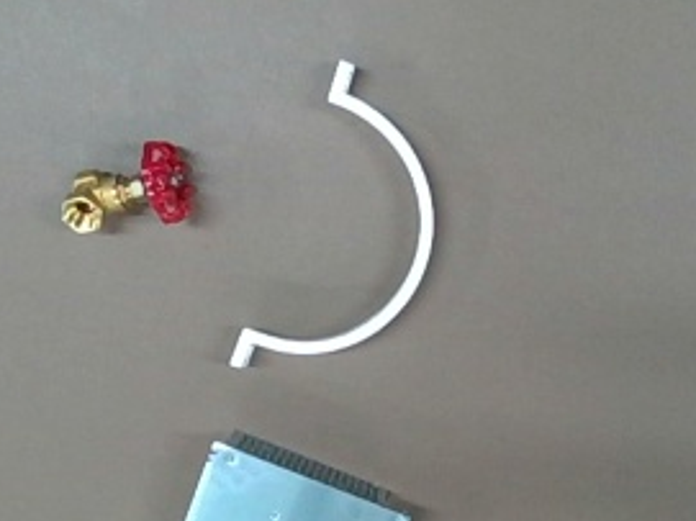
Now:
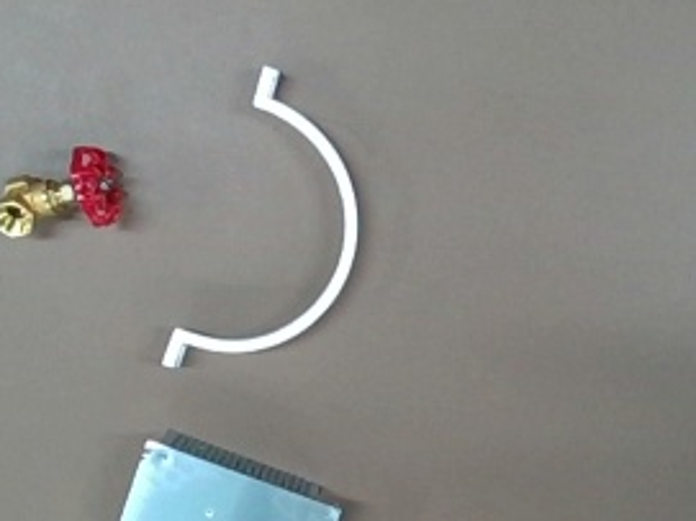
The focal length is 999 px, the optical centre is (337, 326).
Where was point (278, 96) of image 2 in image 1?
[353, 91]
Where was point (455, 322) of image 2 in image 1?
[532, 326]
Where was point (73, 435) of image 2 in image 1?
[138, 433]
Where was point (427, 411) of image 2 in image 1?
[501, 418]
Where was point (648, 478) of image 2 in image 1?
out of view
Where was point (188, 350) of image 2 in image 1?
[257, 350]
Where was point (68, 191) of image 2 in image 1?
[137, 187]
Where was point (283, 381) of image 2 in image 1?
[353, 383]
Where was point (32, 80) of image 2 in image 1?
[102, 72]
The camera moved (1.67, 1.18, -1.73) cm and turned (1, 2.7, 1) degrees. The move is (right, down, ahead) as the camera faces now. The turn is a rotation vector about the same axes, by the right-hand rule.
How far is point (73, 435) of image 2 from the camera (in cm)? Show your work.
Match in image 1: (138, 433)
Lens distortion: small
Corrected for the turn = (138, 433) rotated by (-1, -2.7, -1) degrees = (90, 456)
Shift in y = 456 - 435 = 21 px
Pixels from centre = 456 - 326 = 130 px
Depth = (focal length · move down - pixels from centre · move ahead) / shift = (999 · 1.18 - 130 · (-1.73)) / 21 = (1178.82 - (-224.9)) / 21 = 1403.72 / 21 = 66.8 cm
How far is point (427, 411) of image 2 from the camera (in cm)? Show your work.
Match in image 1: (501, 418)
Lens distortion: small
Corrected for the turn = (501, 418) rotated by (-1, -2.7, -1) degrees = (455, 432)
Shift in x = 455 - 427 = 28 px
Pixels from centre = 455 - 337 = 118 px
Depth = (focal length · move right - pixels from centre · move ahead) / shift = (999 · 1.67 - 118 · (-1.73)) / 28 = (1668.33 - (-204.14)) / 28 = 1872.47 / 28 = 66.9 cm
